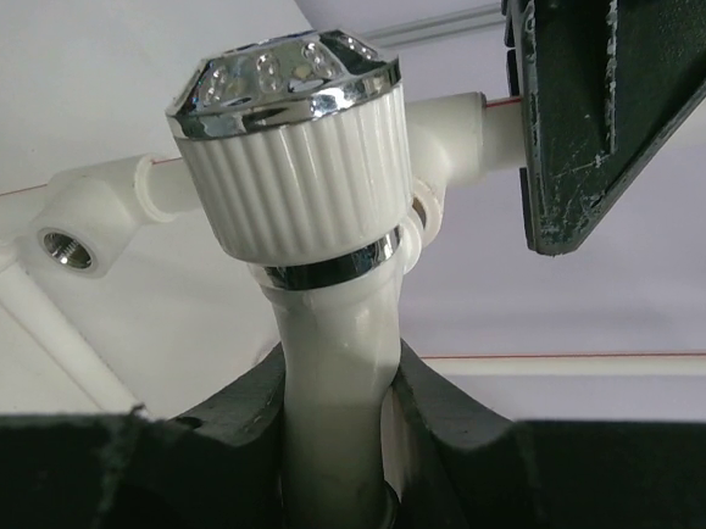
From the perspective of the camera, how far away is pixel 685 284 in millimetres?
708

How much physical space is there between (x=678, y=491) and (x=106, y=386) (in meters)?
0.450

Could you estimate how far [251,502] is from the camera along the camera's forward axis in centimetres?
6.3

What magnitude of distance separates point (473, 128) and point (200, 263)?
444 mm

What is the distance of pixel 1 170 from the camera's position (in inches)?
13.50

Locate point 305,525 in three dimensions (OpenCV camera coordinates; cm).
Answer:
(-1.0, 5.5, 9.8)

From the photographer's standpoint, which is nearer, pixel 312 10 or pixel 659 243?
pixel 659 243

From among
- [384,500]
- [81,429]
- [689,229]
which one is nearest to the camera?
[81,429]

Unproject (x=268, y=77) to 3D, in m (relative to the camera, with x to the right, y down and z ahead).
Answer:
(-0.014, -0.031, 0.079)

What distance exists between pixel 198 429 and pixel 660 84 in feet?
0.519

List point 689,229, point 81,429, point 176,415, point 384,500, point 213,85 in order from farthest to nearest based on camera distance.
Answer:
point 689,229
point 176,415
point 384,500
point 213,85
point 81,429

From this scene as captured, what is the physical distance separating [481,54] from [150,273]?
2.501 ft

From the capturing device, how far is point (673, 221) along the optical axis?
0.727 meters

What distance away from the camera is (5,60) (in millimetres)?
352

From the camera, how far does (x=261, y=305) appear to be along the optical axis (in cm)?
68.1

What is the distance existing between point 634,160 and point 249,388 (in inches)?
5.38

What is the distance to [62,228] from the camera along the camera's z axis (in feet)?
0.688

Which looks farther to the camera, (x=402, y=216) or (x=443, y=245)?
(x=443, y=245)

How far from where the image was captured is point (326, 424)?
0.311 feet

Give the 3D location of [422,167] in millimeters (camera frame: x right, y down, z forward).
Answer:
(23, -32, 161)

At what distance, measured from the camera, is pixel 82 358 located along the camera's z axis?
381mm
